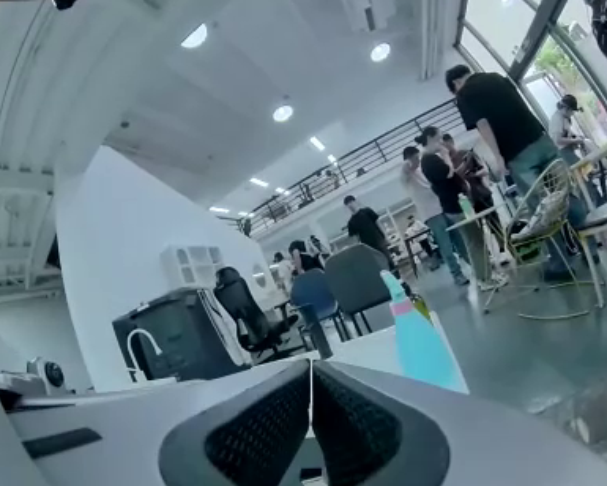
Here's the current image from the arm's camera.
[request] Which is the far one, the surface at (183, 289) or the surface at (491, 314)?
[reply] the surface at (183, 289)
[request] Distance of the surface at (491, 314) relative to the surface at (442, 245), in m?
[reply] around 1.07 m
[request] the depth at the surface at (476, 188), in m?
[reply] around 2.10 m
[request] what depth is the surface at (442, 245) at
Give it in m.
[reply] around 2.24 m
[request] What distance is the surface at (202, 216) from the camera at, in m?
[reply] around 4.15 m
[request] what depth is the surface at (437, 97) at
Give it in m.
[reply] around 5.17 m
[request] i need the depth for the surface at (391, 30)
Give it in m.
[reply] around 4.22 m
[request] The surface at (437, 97) to the surface at (391, 30), how far, in m?
[reply] around 2.06 m
